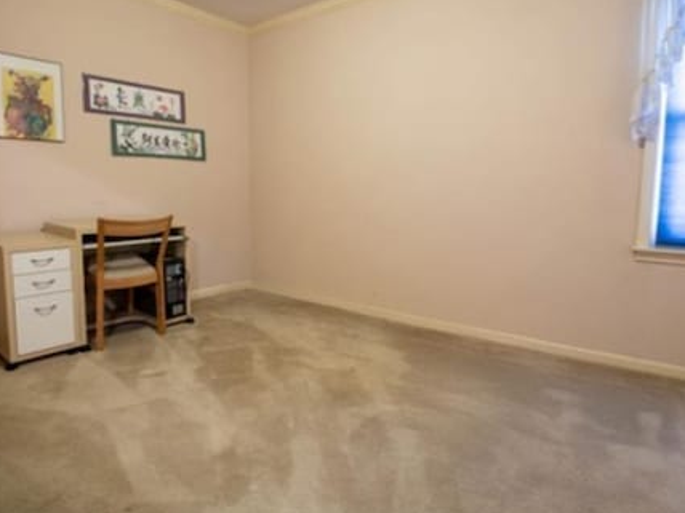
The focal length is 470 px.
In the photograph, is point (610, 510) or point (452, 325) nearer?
point (610, 510)

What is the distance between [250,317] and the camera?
11.5ft

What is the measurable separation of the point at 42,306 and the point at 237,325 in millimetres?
1210

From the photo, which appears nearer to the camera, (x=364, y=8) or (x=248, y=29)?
(x=364, y=8)

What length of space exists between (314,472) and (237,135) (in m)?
3.25

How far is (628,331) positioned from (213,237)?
313 cm

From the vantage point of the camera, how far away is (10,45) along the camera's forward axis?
9.05ft

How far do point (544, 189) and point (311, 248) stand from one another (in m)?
1.89

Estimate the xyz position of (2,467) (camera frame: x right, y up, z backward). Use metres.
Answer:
(-1.20, -0.74, -1.64)

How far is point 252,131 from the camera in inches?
168

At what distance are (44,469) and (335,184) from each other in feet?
8.74

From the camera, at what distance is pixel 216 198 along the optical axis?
4101 millimetres

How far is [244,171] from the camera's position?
4300 millimetres

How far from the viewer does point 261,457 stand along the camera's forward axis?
1.75 metres

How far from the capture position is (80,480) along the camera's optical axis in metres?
1.59

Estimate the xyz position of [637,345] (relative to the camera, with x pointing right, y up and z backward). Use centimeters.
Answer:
(158, -48, -263)

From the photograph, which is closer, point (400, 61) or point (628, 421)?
point (628, 421)

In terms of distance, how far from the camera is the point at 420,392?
2325 mm

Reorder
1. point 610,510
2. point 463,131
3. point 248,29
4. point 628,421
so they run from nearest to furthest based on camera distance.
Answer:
point 610,510 → point 628,421 → point 463,131 → point 248,29

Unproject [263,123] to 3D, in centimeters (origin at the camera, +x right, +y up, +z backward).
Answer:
(-72, 120, -416)

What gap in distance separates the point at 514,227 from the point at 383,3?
1815mm

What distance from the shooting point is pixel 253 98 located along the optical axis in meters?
4.20

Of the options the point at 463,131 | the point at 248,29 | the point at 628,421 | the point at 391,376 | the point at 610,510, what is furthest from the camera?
the point at 248,29
